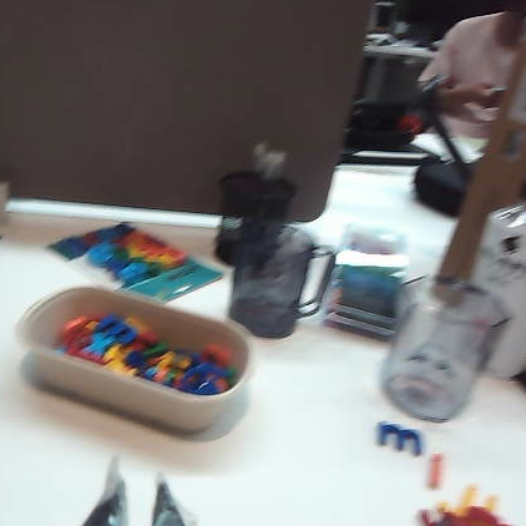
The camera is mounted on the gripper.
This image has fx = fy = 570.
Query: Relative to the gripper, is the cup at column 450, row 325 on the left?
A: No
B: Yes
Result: A
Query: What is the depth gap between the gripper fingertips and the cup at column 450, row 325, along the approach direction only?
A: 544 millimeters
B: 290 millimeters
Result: B
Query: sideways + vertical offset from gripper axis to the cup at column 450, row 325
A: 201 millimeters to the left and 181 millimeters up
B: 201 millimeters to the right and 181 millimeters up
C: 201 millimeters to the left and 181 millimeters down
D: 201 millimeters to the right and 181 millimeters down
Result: D
